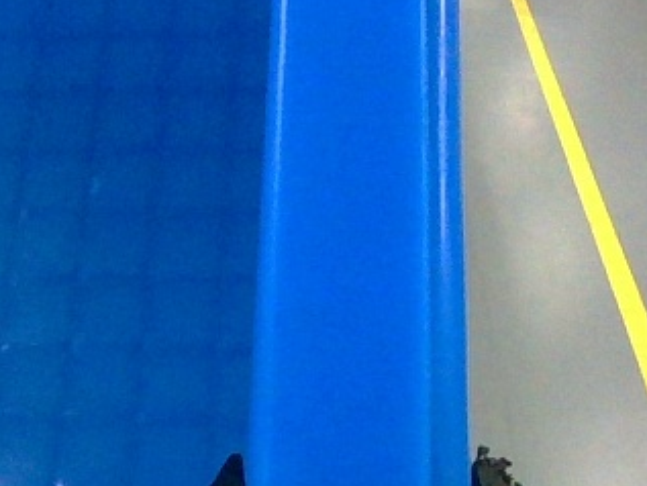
How far back from point <390, 323> is point <39, 233> along the optical axis? Answer: 16.5 cm
How far back from point <301, 23> is point <152, 401> along the optical axis? Answer: 14.5 cm
At what distance from the camera does point <9, 333> appear? Answer: 23.0 cm
I need to know: is point <27, 401> over 40 cm from the camera? Reply YES or NO. Answer: NO
Length of the straight line joining point <9, 333> and point <301, 23>? Answer: 17.7 cm
What's the range from the camera to point <15, 172>? Answer: 24.7 cm
